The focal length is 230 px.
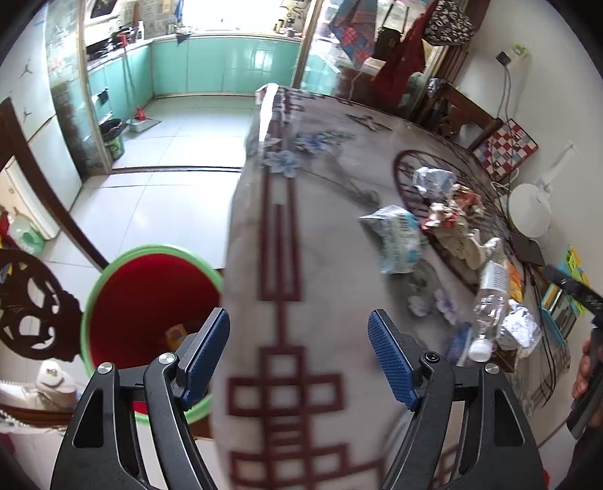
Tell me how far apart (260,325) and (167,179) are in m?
1.38

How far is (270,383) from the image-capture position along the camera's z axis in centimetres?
17.1

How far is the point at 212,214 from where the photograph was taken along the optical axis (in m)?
1.15

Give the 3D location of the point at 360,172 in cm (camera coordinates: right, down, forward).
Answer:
(10.6, -12.7, 36.4)

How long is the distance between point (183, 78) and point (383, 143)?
8.124ft

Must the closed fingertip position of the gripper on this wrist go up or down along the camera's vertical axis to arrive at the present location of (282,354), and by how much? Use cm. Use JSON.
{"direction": "down", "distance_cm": 5.8}

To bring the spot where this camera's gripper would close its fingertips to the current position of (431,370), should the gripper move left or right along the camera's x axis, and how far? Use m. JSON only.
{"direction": "right", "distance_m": 0.049}

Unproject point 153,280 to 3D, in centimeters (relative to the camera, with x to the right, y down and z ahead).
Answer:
(-23.5, 5.3, 32.3)

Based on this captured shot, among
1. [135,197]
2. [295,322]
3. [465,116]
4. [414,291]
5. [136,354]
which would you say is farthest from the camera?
[135,197]

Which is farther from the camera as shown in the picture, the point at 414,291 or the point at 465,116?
the point at 465,116

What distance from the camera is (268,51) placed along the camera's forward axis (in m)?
1.68

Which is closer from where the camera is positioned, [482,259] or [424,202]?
[482,259]

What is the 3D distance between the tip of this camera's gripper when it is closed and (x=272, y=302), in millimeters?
87

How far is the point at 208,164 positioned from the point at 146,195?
454 mm

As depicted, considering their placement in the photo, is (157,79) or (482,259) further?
(157,79)

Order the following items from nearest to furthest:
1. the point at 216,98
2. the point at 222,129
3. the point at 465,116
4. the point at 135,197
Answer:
the point at 465,116
the point at 135,197
the point at 222,129
the point at 216,98

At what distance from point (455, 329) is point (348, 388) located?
0.554 feet

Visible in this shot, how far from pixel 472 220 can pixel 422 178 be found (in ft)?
0.55

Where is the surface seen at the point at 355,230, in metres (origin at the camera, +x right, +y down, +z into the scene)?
(0.074, -0.023, 0.286)

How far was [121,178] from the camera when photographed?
116.0 cm

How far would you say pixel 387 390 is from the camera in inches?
7.22

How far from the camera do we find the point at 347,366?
0.19 metres

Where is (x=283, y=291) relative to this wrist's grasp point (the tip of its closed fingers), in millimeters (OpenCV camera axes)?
(-13, 7, 91)

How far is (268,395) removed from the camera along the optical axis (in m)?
0.17

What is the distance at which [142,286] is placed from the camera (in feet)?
1.04

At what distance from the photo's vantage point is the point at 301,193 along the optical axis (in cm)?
30.1

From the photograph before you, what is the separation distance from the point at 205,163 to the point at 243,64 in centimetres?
138.2
